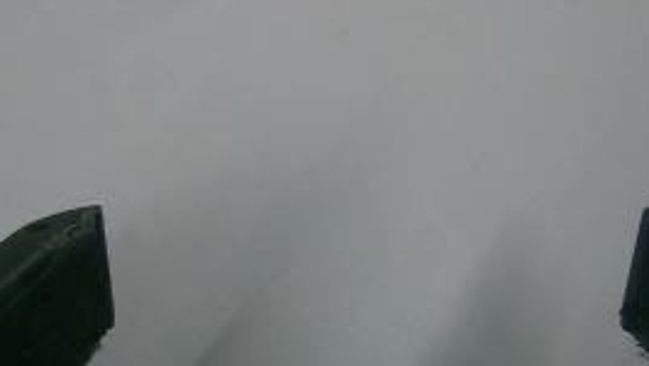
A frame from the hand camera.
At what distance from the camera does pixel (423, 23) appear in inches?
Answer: Roughly 7.5 inches from the viewpoint.
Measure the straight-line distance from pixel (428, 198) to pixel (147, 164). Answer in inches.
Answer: approx 3.1 inches
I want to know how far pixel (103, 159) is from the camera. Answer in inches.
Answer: Depth: 5.9 inches.
